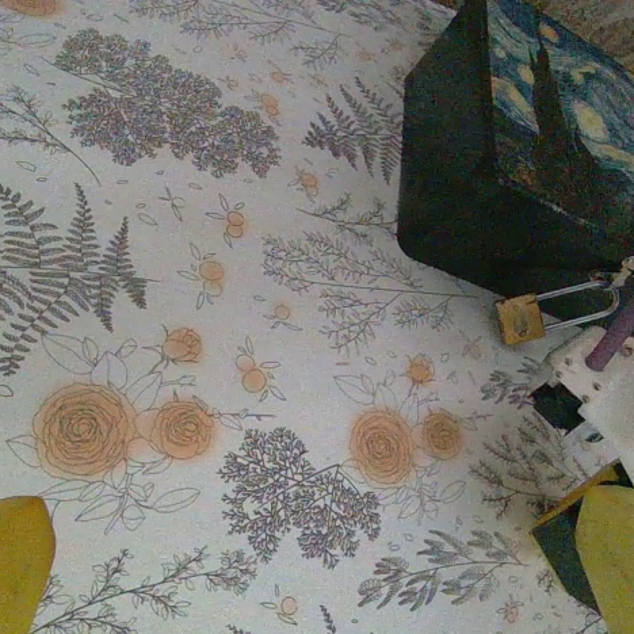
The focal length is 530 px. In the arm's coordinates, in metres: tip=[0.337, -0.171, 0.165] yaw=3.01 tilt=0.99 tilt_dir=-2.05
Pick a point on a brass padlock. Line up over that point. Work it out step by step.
Brass padlock: pixel (520, 319)
Going straight down, the gripper lands at: (149, 555)
Offset right in the image ≈ 0.211 m
Offset up in the image ≈ 0.140 m
Image right, in the arm's axes = (cos(yaw), sin(yaw)) = (cos(3.01), sin(3.01)) = (-0.991, 0.131)
Image up, in the arm's axes = (-sin(yaw), cos(yaw)) = (-0.131, -0.991)
Move = offset right · image right + offset up · image up = 0.211 · (-0.991, 0.131) + 0.140 · (-0.131, -0.991) = (-0.227, -0.111) m
Target = tip + move = (0.337, -0.171) + (-0.227, -0.111) = (0.110, -0.282) m
Length of the move = √((-0.227)² + (-0.111)²) = 0.253 m
Lined up to begin with (within 0.02 m)? 0.253 ≥ 0.02, so no
